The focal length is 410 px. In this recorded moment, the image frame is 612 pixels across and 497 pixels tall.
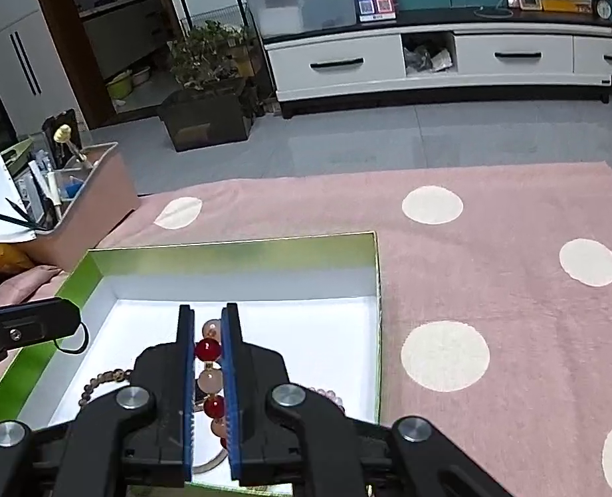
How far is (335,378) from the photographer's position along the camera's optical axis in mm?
307

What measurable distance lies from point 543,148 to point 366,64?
827mm

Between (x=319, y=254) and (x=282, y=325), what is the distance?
0.236 feet

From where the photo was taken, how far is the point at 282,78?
173.3 cm

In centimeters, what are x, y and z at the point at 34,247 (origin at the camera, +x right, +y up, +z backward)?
(-34.8, -0.4, -44.8)

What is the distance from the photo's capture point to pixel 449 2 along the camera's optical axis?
1.65 m

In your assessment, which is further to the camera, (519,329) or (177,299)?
(177,299)

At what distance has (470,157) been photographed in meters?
1.37

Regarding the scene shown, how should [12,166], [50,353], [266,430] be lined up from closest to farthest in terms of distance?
1. [266,430]
2. [50,353]
3. [12,166]

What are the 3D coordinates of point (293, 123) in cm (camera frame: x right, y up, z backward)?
(-4.6, 57.0, -182.0)

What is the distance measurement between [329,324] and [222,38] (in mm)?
1788

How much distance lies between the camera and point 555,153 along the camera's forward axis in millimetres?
1296

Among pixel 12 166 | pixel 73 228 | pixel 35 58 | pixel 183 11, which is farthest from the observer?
pixel 35 58

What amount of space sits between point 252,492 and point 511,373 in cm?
21.2

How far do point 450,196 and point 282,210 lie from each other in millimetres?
205

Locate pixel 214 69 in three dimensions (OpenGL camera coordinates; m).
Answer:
(-0.418, 0.872, -1.822)

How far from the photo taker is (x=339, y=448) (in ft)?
0.23

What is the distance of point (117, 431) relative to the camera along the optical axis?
0.07 meters

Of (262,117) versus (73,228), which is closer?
(73,228)

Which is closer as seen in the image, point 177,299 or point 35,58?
point 177,299

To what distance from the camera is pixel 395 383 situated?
297mm

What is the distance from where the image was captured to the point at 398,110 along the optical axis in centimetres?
173.9

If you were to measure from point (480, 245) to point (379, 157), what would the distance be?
44.36 inches
